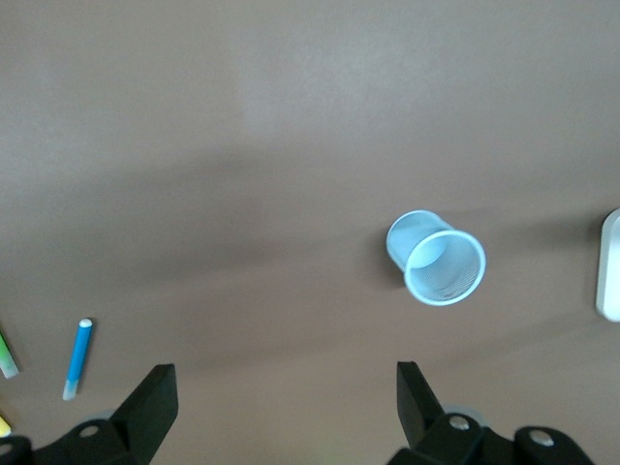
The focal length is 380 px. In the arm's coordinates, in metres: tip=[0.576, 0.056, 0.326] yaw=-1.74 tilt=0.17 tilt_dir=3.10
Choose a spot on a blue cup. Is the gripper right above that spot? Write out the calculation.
Blue cup: pixel (440, 259)
Spot straight below the gripper: (294, 207)
Gap right in the image ≈ 0.191 m
Gap up in the image ≈ -0.072 m
Image right, in the arm's axes = (cos(yaw), sin(yaw)) = (cos(-1.74), sin(-1.74)) = (-0.168, -0.986)
Image up, in the arm's axes = (-sin(yaw), cos(yaw)) = (0.986, -0.168)
Move = gap right × image right + gap up × image up = 0.191 × (-0.168, -0.986) + (-0.072) × (0.986, -0.168) = (-0.103, -0.176) m
Target = tip + move = (0.576, 0.056) + (-0.103, -0.176) = (0.473, -0.120) m
Length of the move = √((-0.103)² + (-0.176)²) = 0.204 m
Lined up (within 0.02 m)? 0.204 ≥ 0.02, so no
